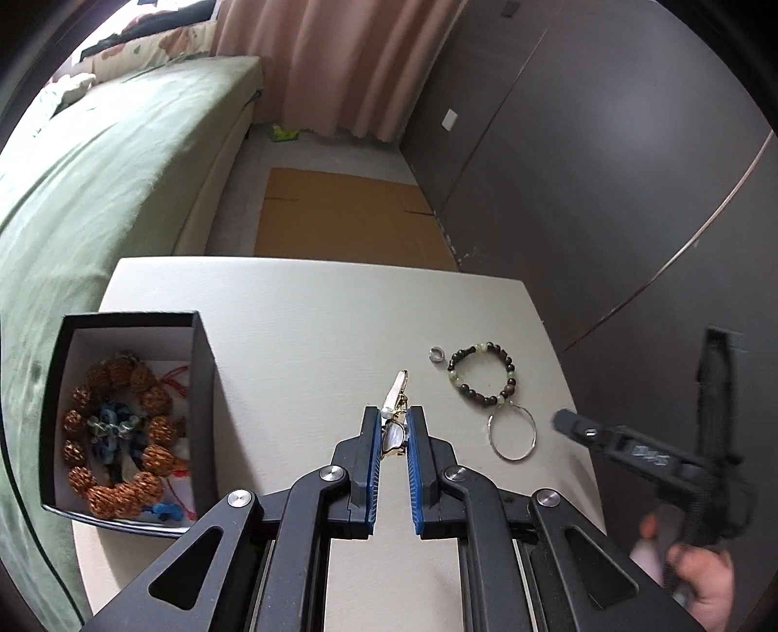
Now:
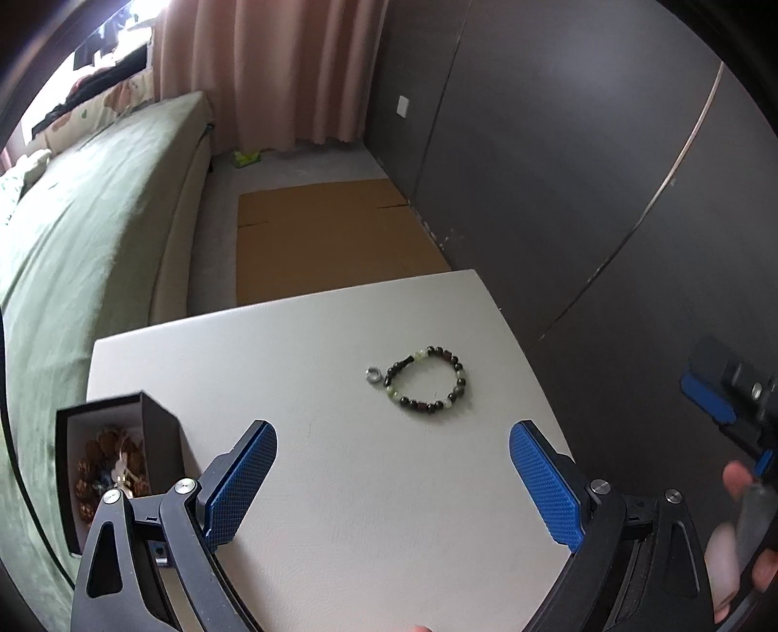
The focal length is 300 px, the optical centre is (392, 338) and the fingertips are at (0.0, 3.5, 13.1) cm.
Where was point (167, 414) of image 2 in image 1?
[210, 351]
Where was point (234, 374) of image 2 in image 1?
[288, 326]
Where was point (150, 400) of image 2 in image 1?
[201, 327]
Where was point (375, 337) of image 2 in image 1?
[429, 319]
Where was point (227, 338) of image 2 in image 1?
[281, 288]
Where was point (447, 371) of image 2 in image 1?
[500, 369]
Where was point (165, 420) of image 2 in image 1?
[207, 357]
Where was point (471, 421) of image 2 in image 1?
[518, 420]
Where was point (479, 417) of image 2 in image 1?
[527, 420]
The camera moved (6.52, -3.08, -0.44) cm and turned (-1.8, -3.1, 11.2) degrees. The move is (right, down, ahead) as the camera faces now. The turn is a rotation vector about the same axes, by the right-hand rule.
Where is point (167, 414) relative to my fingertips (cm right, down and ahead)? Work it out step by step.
Match in image 1: (210, 351)
Lens distortion: too large to triangulate
Depth ≈ 17.2 cm
Right of the camera ≈ -16.7 cm
Down from the camera ≈ 5.7 cm
Offset = (right, down, depth) - fingertips = (-16.7, 5.7, 17.2) - (0.0, 3.5, 13.1) = (-16.7, 2.2, 4.1) cm
Would closing now pinch that exact spot? no
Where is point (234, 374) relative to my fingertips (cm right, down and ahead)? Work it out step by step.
Match in image 1: (288, 326)
Lens distortion: too large to triangulate
Depth ≈ 22.0 cm
Right of the camera ≈ -12.9 cm
Down from the camera ≈ 2.9 cm
Offset = (right, down, depth) - fingertips = (-12.9, 2.9, 22.0) - (0.0, 3.5, 13.1) = (-12.9, -0.6, 8.9) cm
Would closing now pinch that exact spot? no
